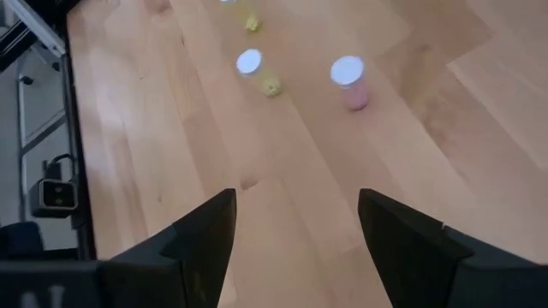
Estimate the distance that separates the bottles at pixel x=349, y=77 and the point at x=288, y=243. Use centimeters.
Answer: Close to 16.3cm.
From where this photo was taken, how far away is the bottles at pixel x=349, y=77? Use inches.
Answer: I'd say 8.8in.
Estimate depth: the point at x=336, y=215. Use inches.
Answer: Its depth is about 10.2in.
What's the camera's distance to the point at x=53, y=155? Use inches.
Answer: Close to 16.8in.
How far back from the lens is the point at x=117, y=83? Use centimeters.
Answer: I'd estimate 44.8cm.
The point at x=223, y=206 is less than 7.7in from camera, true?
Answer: Yes.
